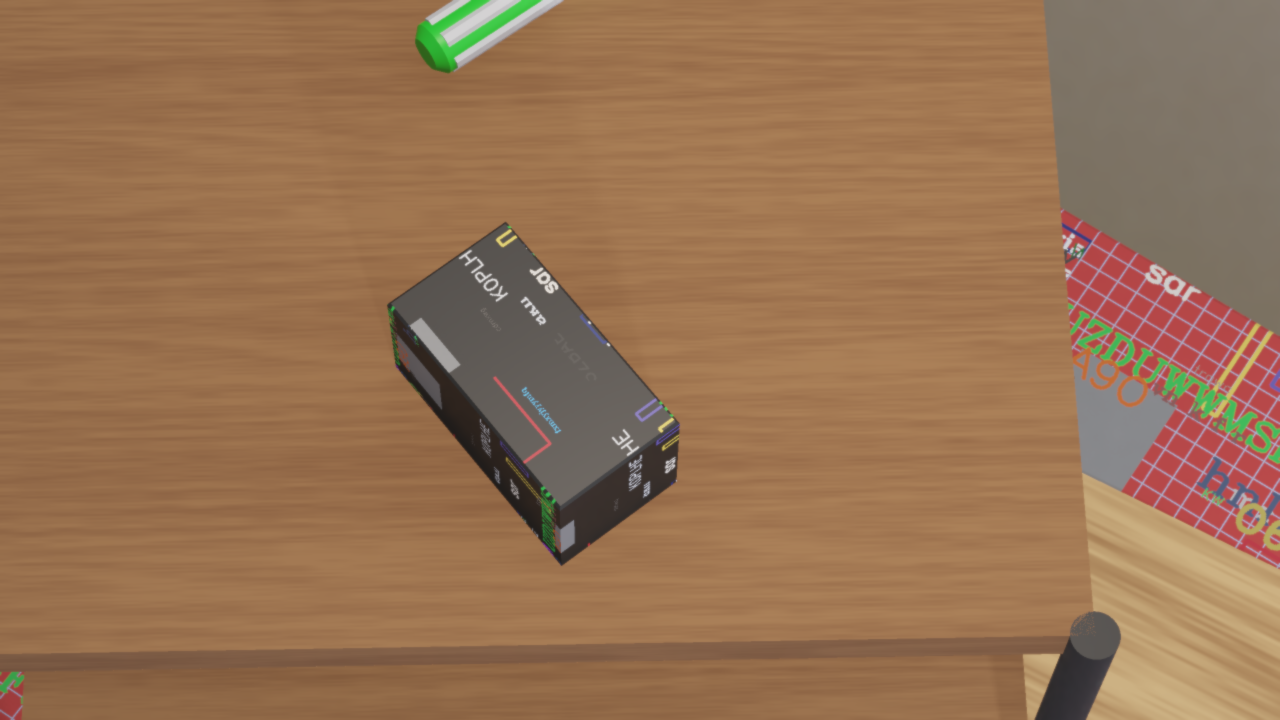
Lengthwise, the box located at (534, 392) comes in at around 8.5 cm.
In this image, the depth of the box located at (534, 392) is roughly 87.4 cm.
